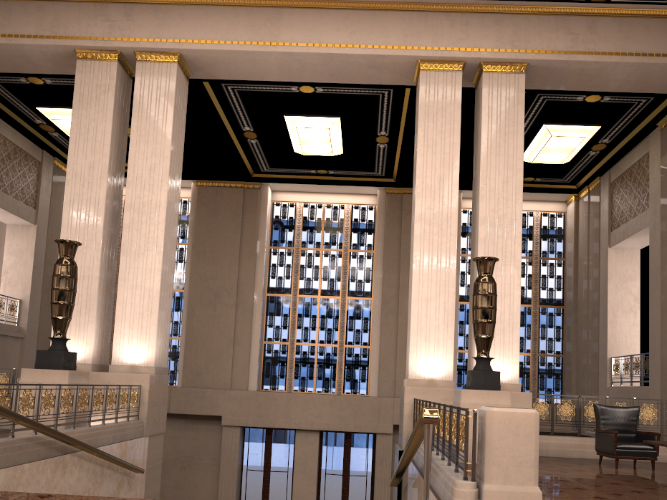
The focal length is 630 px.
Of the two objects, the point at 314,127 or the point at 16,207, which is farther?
the point at 16,207

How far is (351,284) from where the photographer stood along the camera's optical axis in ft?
57.7

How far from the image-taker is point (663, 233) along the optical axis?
12107 mm

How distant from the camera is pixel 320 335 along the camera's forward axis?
56.8 ft

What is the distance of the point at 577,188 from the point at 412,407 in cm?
1009

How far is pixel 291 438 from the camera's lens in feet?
53.6

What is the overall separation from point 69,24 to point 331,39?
173 inches

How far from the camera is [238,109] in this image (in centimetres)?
1353

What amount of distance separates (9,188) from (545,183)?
13107mm

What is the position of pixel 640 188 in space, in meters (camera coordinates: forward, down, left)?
(13.55, -1.30, -6.51)

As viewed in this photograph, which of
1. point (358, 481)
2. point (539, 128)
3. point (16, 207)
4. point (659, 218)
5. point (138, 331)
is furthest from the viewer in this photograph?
point (358, 481)

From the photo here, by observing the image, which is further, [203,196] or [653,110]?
[203,196]

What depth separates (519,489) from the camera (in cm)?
439

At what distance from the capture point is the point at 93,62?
1116cm

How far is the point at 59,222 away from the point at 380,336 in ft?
29.2

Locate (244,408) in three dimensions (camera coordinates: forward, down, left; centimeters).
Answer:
(1601, 410, 230)

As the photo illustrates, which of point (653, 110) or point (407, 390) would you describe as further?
point (653, 110)

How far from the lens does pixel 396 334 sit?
54.5 ft

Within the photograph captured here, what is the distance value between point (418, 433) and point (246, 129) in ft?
34.6

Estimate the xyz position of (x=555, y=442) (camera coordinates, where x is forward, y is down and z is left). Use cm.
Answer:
(934, 293, -340)

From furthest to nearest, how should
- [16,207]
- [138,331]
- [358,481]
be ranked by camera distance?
[358,481], [16,207], [138,331]

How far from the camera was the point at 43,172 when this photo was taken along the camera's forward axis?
52.4 ft

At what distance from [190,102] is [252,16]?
258 centimetres
